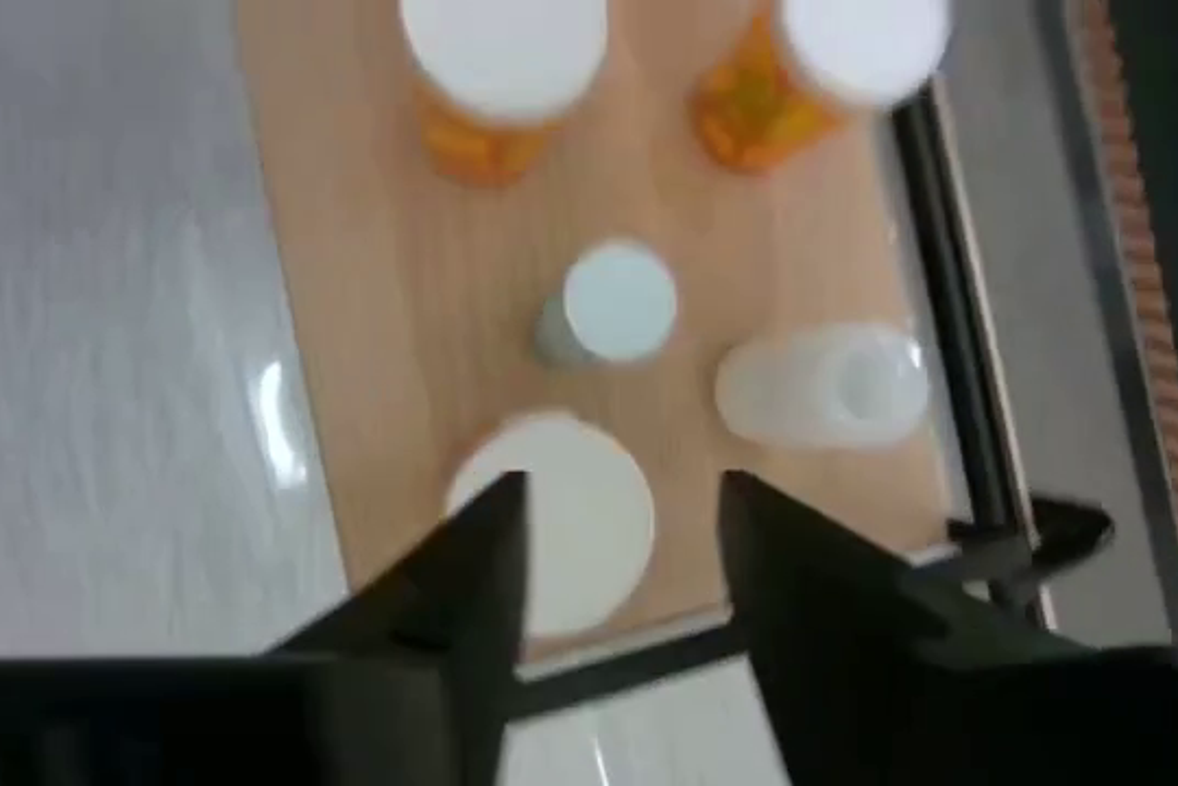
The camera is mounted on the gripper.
A gripper closing on the small bottle at [819, 389] needs an opening of about 0.030 m.
Measured from the camera, the small bottle at [819, 389] is 0.173 m away.
In the real scene, the small bottle at [819, 389] and the orange white-capped bottle at [507, 53] are separated by 0.105 m, point to point.
Along the camera's viewing axis, the orange white-capped bottle at [507, 53] is 0.150 m out.
